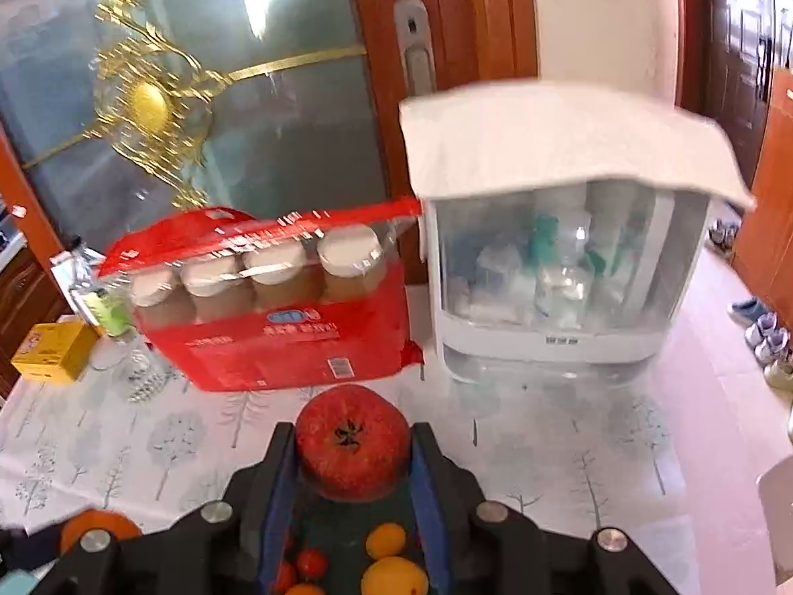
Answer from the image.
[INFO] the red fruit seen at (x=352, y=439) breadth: 1.2 inches
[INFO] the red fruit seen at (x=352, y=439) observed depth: 4.3 inches
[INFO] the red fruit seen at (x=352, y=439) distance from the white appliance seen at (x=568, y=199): 11.0 inches
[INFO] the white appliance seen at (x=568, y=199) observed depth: 11.2 inches
